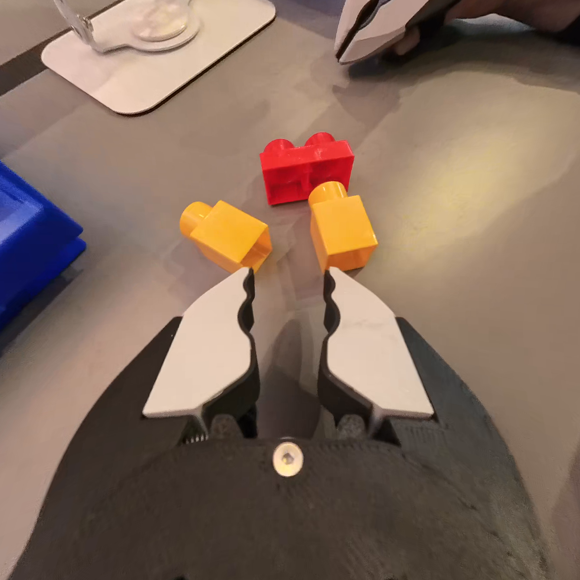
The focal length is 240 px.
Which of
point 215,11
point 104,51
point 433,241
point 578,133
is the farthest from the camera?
point 215,11

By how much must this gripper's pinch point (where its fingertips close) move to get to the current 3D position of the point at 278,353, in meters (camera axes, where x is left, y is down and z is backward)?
(0.007, 0.051, -0.012)

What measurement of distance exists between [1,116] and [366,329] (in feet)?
1.266

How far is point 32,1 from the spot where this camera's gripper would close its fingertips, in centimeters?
50.4

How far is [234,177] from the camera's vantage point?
203 millimetres

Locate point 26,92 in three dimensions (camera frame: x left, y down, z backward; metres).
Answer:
(0.267, -0.200, -0.246)

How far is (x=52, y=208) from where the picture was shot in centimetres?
13.8

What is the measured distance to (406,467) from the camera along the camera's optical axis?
0.157 feet

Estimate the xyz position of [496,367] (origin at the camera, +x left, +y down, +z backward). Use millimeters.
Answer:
(-125, 47, -148)

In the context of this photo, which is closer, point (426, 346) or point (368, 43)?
point (426, 346)

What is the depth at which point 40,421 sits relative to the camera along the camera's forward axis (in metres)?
0.144

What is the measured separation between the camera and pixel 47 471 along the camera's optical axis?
0.136m

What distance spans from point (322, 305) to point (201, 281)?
0.285 feet

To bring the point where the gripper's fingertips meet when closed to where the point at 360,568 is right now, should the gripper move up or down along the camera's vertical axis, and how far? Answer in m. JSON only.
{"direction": "down", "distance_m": 0.053}

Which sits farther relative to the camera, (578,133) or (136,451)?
(578,133)

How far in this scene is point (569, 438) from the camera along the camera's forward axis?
0.441ft

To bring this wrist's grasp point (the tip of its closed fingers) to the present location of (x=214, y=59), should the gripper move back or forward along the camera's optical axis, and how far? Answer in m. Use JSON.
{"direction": "forward", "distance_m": 0.108}

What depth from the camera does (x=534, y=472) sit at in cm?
13.0

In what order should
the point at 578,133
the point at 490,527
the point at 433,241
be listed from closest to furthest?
the point at 490,527 < the point at 433,241 < the point at 578,133

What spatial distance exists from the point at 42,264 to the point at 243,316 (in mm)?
144

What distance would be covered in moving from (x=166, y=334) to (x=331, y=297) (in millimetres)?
64

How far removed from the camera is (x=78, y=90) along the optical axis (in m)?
0.245

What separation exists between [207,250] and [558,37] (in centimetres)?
41.5

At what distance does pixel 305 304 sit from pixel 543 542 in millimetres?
168

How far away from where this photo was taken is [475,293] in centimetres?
16.4

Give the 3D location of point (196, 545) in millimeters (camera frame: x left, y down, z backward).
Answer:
(15, 41, -39)

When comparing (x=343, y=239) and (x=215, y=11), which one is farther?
(x=215, y=11)
